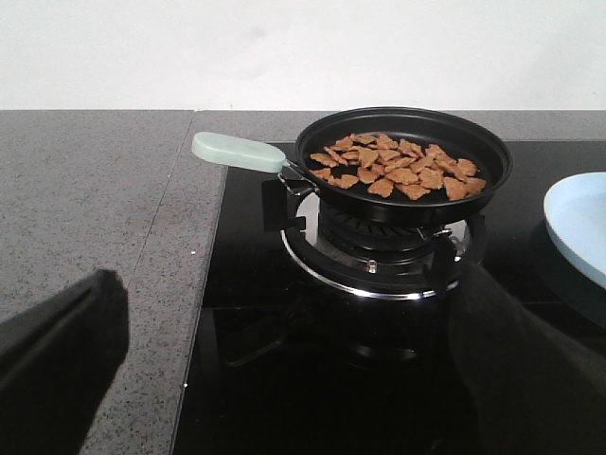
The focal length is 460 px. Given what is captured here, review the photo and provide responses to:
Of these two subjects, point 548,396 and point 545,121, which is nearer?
point 548,396

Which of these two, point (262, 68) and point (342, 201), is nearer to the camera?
point (342, 201)

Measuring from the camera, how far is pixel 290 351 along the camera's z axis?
31.3 cm

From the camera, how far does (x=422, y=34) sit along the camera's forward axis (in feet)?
1.94

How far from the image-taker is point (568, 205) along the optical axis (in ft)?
1.40

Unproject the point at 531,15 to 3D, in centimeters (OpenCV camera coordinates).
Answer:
(28.3, -23.7, 58.3)

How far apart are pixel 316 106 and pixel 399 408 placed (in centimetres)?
45.0

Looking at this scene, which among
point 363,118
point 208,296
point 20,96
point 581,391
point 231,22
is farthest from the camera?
point 20,96

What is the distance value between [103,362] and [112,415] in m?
0.24

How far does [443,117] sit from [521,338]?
35.8 cm

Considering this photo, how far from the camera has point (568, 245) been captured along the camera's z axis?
1.205 feet

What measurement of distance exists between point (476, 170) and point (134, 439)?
0.31 m

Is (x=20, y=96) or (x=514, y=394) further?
(x=20, y=96)

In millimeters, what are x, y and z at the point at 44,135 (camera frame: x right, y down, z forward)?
(-317, -87, 572)

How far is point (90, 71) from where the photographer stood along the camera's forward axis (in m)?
0.61

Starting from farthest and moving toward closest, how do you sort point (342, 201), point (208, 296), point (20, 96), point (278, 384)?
point (20, 96), point (208, 296), point (342, 201), point (278, 384)

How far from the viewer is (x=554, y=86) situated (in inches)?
25.21

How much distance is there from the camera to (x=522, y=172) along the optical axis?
51.1 cm

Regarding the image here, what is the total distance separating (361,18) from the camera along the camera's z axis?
1.895 ft

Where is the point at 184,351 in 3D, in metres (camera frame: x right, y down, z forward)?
(-0.081, 0.098, 0.317)

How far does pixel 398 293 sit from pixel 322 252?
0.229ft

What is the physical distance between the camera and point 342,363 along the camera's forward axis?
0.30 meters

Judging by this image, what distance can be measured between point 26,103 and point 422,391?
615 millimetres
